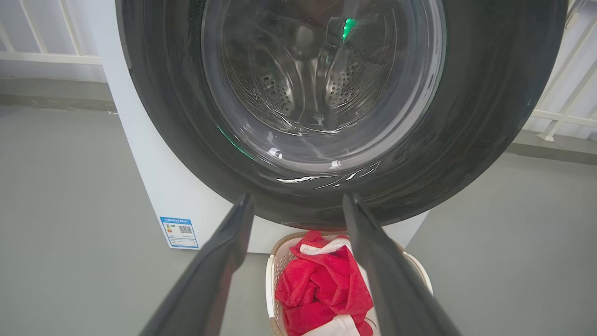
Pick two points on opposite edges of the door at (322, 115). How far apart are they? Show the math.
Real size ~ 46.1 cm
Edges: (149, 115), (530, 115)
Apparent size = 530 - 149 = 381 px
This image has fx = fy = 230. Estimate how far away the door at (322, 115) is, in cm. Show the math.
Distance from the camera = focal length * real size / apparent size = 230 * 46.1 / 381 = 27.8 cm
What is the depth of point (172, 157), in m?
0.391
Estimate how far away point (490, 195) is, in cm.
86.0
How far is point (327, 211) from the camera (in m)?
0.381
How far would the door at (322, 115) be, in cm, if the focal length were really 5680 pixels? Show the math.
Distance from the camera = focal length * real size / apparent size = 5680 * 46.1 / 381 = 687.3 cm
